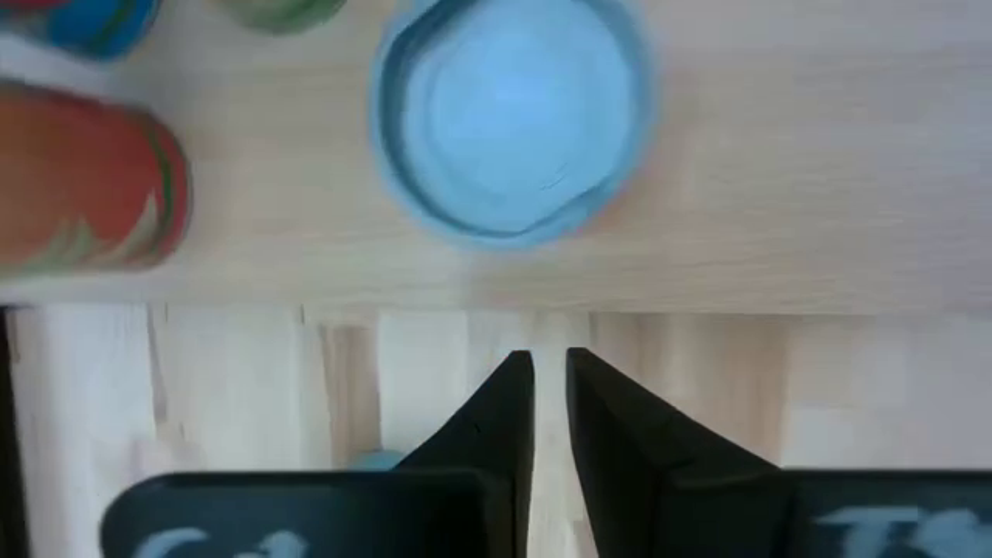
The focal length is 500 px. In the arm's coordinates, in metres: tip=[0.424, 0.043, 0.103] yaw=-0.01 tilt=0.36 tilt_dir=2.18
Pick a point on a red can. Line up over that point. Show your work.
Red can: pixel (86, 179)
Where the gripper would land: (580, 315)
Error right in the image ≈ -0.148 m
Error up in the image ≈ 0.051 m
Image right, in the arm's axes = (cos(yaw), sin(yaw)) = (cos(-0.01), sin(-0.01)) = (1.000, -0.010)
Image up, in the arm's axes = (-sin(yaw), cos(yaw)) = (0.010, 1.000)
Move = error right × image right + error up × image up = -0.148 × (1.000, -0.010) + 0.051 × (0.010, 1.000) = (-0.147, 0.052) m
Target = tip + move = (0.424, 0.043) + (-0.147, 0.052) = (0.277, 0.095) m
Distance to move = √((-0.147)² + 0.052²) = 0.156 m
Lined up to begin with (within 0.02 m)? 0.156 ≥ 0.02, so no
